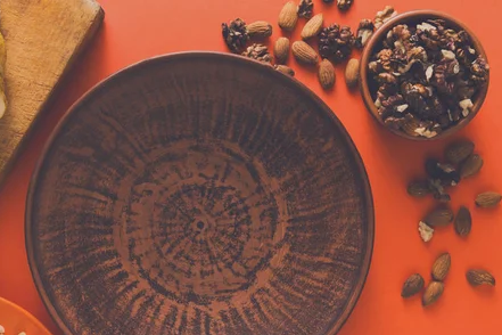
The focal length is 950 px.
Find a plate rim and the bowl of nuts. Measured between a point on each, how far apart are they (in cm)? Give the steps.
Plate rim: pixel (352, 296), depth ≈ 74.5 cm
Bowl of nuts: pixel (424, 75), depth ≈ 72.6 cm
Gap in the image plane ≈ 17.7 cm
Depth gap = 74.5 - 72.6 = 1.9 cm
Total distance = √(gap in the image plane² + depth gap²) = √(17.7² + 1.9²) = 17.8 cm
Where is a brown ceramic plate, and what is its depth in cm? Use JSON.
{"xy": [200, 223], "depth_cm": 77.3}
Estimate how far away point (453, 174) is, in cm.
76.8
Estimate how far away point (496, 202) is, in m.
0.782
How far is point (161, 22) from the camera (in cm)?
77.7
